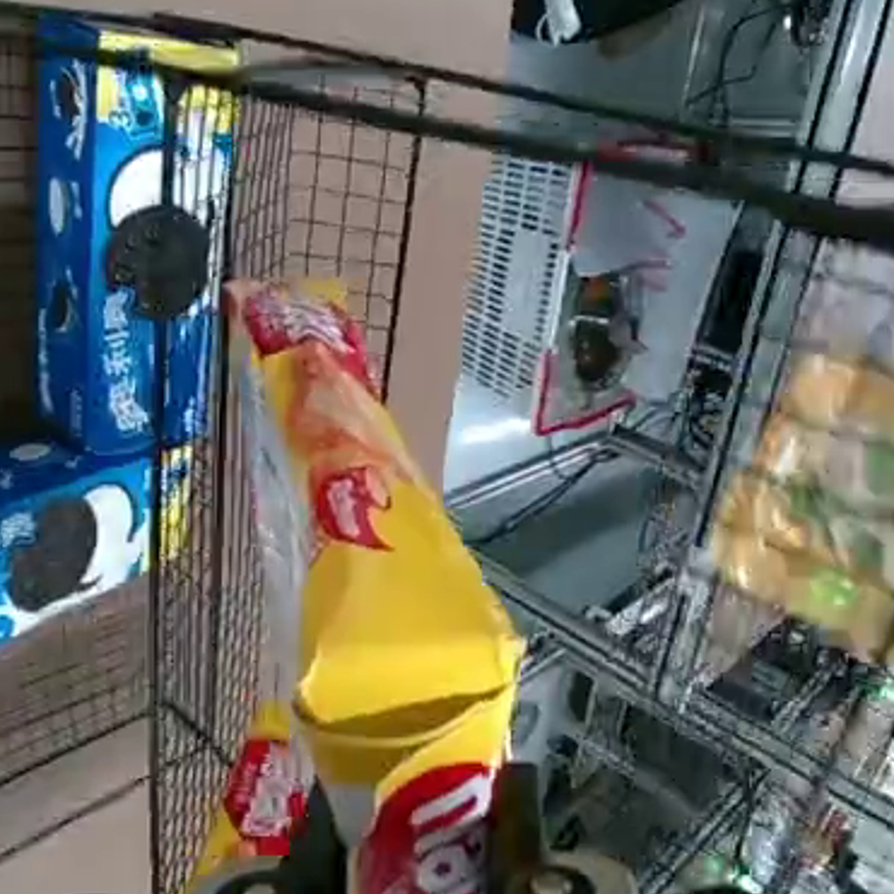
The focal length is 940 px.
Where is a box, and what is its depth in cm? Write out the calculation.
Pixel: (104, 218)
Edges: (132, 449), (138, 35)
Apparent size = √((138 - 132)² + (449 - 35)²) = 414 px
Physical size ≈ 17.4 cm
Depth = focal length · physical size / apparent size = 940 · 17.4 / 414 = 39.5 cm
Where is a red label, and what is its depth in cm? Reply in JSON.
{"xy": [266, 793], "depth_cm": 38.6}
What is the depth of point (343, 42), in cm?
49.7
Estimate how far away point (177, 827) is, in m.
0.56
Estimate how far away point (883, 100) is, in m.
1.10
